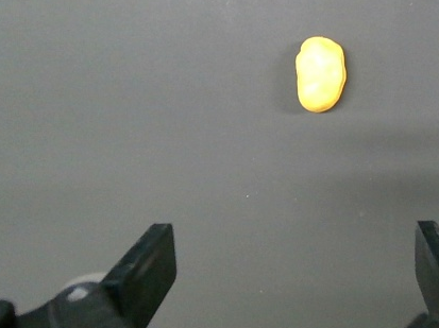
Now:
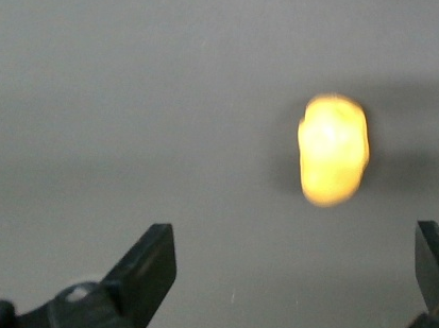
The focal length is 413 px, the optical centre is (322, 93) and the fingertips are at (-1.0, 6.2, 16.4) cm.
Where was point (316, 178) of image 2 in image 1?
[309, 91]
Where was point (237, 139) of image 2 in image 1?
[251, 71]
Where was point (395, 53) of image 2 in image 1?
[363, 7]
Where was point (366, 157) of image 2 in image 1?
[344, 77]
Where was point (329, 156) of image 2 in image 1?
[318, 75]
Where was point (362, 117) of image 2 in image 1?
[341, 51]
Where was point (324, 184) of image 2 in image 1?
[315, 94]
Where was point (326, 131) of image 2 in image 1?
[316, 57]
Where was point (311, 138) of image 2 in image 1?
[306, 63]
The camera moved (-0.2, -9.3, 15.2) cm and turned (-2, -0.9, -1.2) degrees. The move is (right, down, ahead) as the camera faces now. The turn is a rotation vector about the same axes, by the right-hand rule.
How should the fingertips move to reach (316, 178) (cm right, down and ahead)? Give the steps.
In image 1: (309, 91)
Lens distortion: small
Without the rotation = (309, 91) rotated by (2, 0.9, 1.2) degrees = (316, 76)
Shift in y = 76 − 178 = -102 px
Pixels from centre = 76 − 93 = -17 px
Depth = (focal length × move down − pixels from centre × move ahead) / shift = (413 × (-9.3) − (-17) × 15.2) / (-102) = (-3840.9 − (-258.4)) / (-102) = -3582.5 / (-102) = 35.1 cm
Right of the camera = (x − centre x) × depth / focal length = (316 − 322) × 35.1 / 413 = -0.5 cm
Down from the camera = (y − centre y) × depth / focal length = (178 − 93) × 35.1 / 413 = 7.2 cm
Offset = (right, down, depth) − fingertips = (-0.5, 7.2, 35.1) − (-1.0, 6.2, 16.4) = (0.5, 1.0, 18.7) cm
Between the fingers? no
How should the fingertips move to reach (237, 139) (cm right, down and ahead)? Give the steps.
In image 1: (251, 71)
Lens distortion: small
Without the rotation = (251, 71) rotated by (2, 0.9, 1.2) degrees = (258, 55)
Shift in y = 55 − 139 = -84 px
Pixels from centre = 55 − 93 = -38 px
Depth = (focal length × move down − pixels from centre × move ahead) / shift = (413 × (-9.3) − (-38) × 15.2) / (-84) = (-3840.9 − (-577.6)) / (-84) = -3263.3 / (-84) = 38.8 cm
Right of the camera = (x − centre x) × depth / focal length = (237 − 322) × 38.8 / 413 = -8.0 cm
Down from the camera = (y − centre y) × depth / focal length = (139 − 93) × 38.8 / 413 = 4.3 cm
Offset = (right, down, depth) − fingertips = (-8.0, 4.3, 38.8) − (-1.0, 6.2, 16.4) = (-7.0, -1.9, 22.4) cm
Between the fingers? no
